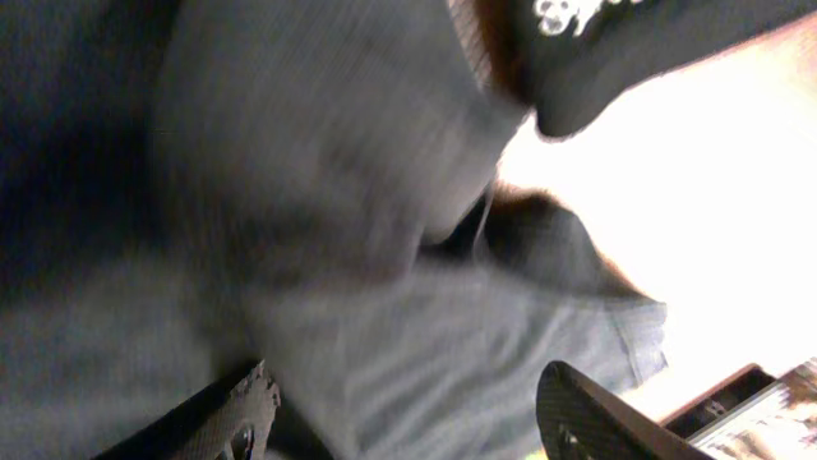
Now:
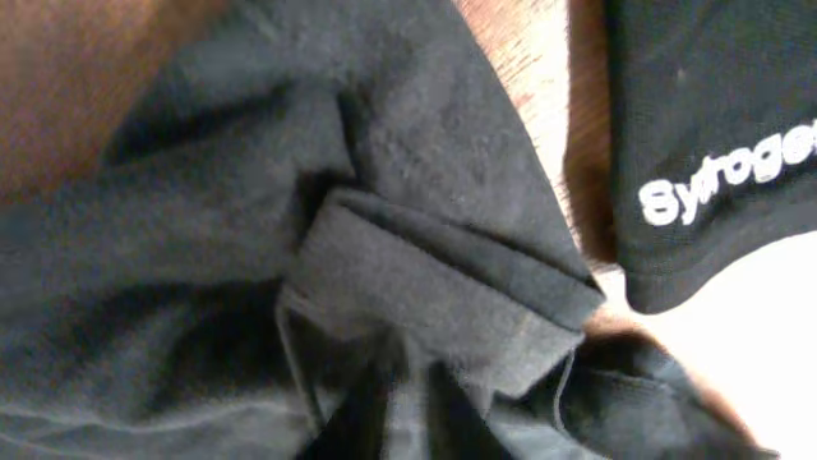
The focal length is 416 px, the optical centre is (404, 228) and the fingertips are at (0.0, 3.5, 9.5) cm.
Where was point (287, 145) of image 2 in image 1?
out of view
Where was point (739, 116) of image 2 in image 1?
out of view
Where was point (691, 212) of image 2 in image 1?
[580, 24]
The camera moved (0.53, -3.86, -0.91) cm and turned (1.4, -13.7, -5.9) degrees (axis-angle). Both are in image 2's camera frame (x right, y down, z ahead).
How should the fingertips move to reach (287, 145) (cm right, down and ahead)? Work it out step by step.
In image 1: out of view, so can't triangulate
Depth ≈ 7.5 cm
Right of the camera = (x − centre x) × depth / focal length = (287 − 404) × 7.5 / 416 = -2.1 cm
Down from the camera = (y − centre y) × depth / focal length = (145 − 228) × 7.5 / 416 = -1.5 cm
Offset = (right, down, depth) − fingertips = (-2.1, -1.5, 7.5) − (0.0, 3.5, 9.5) = (-2.1, -5.0, -2.0) cm
Between the fingers? no
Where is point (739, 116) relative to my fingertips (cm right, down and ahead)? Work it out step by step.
In image 1: out of view, so can't triangulate
Depth ≈ 9.0 cm
Right of the camera = (x − centre x) × depth / focal length = (739 − 404) × 9.0 / 416 = 7.2 cm
Down from the camera = (y − centre y) × depth / focal length = (116 − 228) × 9.0 / 416 = -2.4 cm
Offset = (right, down, depth) − fingertips = (7.2, -2.4, 9.0) − (0.0, 3.5, 9.5) = (7.2, -5.9, -0.5) cm
Between the fingers? no
